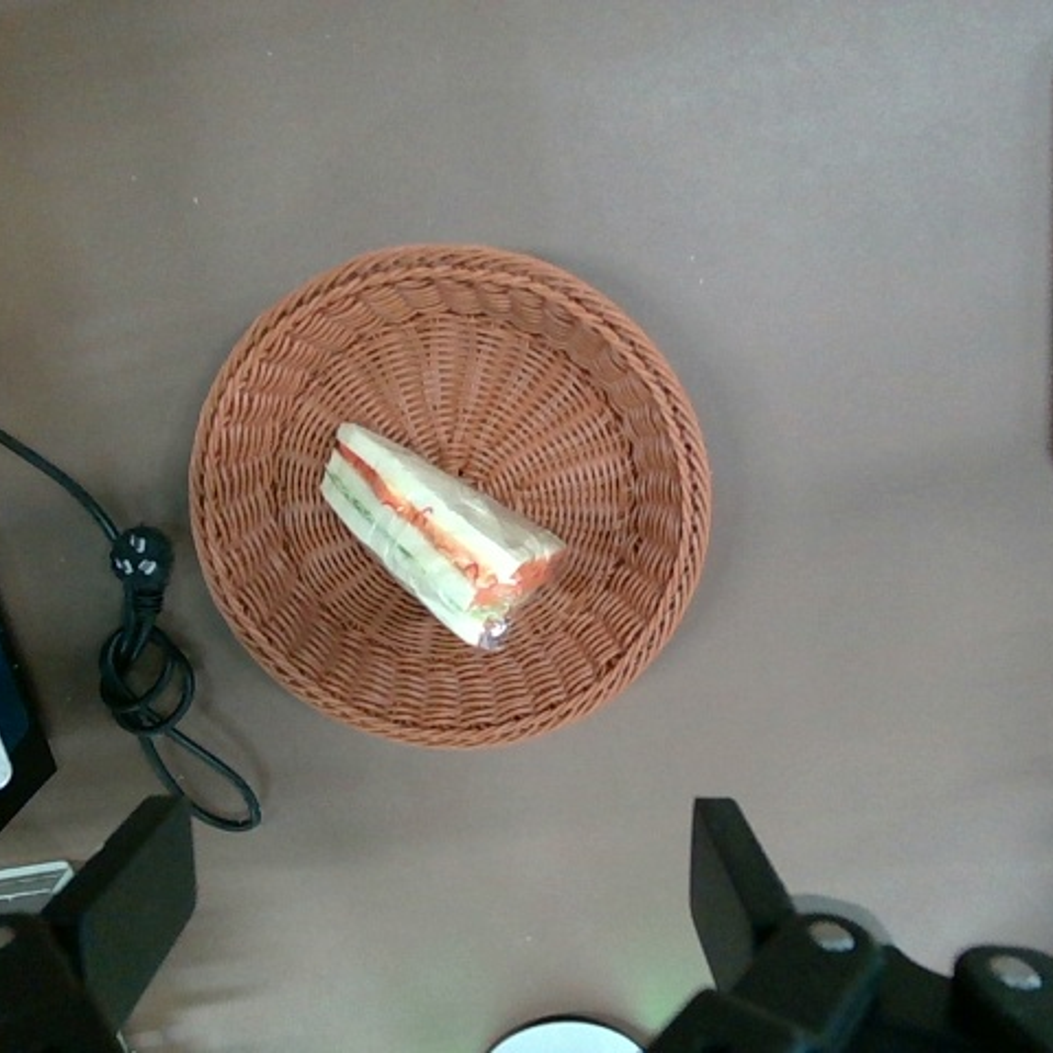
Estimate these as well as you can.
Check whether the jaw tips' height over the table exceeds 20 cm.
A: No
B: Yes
B
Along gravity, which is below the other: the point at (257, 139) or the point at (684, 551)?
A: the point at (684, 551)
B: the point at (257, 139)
B
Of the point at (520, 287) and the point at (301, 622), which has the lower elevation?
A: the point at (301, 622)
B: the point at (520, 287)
A
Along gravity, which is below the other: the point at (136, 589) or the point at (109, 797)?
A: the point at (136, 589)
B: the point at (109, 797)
B
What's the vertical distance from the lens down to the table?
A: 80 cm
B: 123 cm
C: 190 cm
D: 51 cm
D
